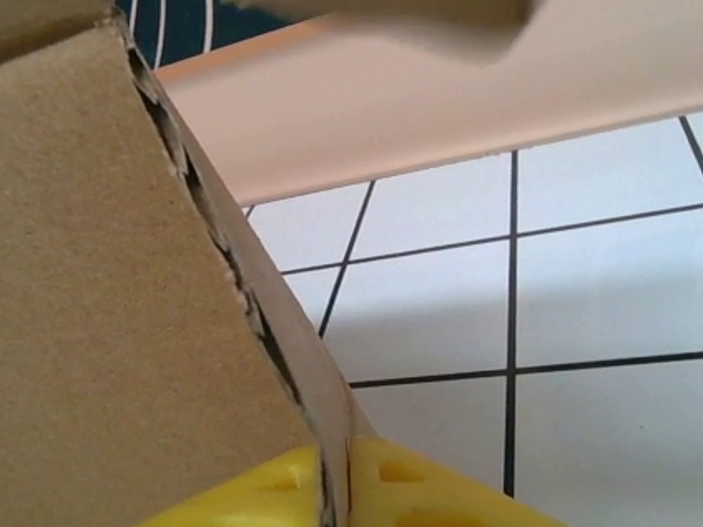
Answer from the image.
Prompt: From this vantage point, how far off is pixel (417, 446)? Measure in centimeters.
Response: 26.8

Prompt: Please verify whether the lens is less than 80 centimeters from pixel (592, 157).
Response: Yes.

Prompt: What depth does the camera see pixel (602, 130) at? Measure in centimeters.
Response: 41.8

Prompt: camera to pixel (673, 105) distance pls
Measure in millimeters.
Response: 412

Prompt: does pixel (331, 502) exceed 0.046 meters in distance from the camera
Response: Yes.

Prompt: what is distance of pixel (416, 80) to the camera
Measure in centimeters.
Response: 46.1

